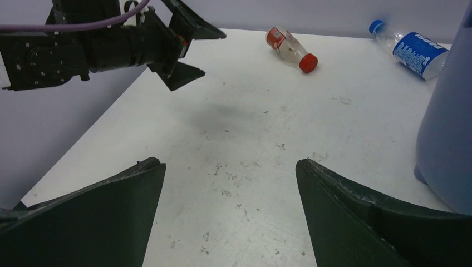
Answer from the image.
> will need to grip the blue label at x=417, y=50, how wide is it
6.9 cm.
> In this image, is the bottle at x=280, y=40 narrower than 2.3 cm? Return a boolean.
False
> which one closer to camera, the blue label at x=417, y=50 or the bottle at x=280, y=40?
The blue label.
